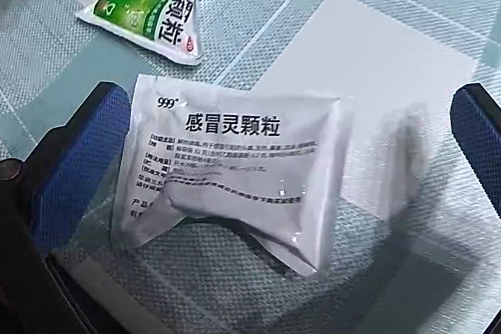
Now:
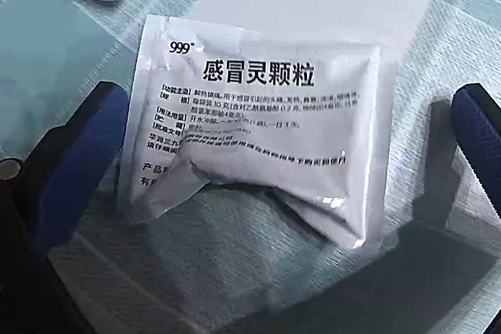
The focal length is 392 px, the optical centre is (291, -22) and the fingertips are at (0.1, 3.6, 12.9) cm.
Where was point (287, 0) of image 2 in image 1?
[352, 67]
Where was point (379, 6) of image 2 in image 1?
[432, 72]
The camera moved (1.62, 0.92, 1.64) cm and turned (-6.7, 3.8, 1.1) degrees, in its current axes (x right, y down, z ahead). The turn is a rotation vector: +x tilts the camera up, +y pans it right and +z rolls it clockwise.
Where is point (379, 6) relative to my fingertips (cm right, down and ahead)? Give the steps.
In image 1: (432, 72)
Lens distortion: too large to triangulate
Estimated depth ≈ 13.8 cm
Right of the camera = (x − centre x) × depth / focal length = (379 − 291) × 13.8 / 392 = 3.1 cm
Down from the camera = (y − centre y) × depth / focal length = (6 − (-22)) × 13.8 / 392 = 1.0 cm
Offset = (right, down, depth) − fingertips = (3.1, 1.0, 13.8) − (0.1, 3.6, 12.9) = (3.0, -2.6, 0.9) cm
If I closed now, would that point be between the fingertips? no
